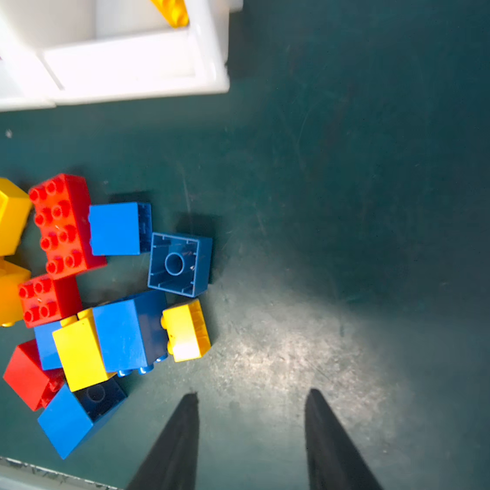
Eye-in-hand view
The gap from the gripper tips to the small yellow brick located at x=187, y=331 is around nine centimetres.
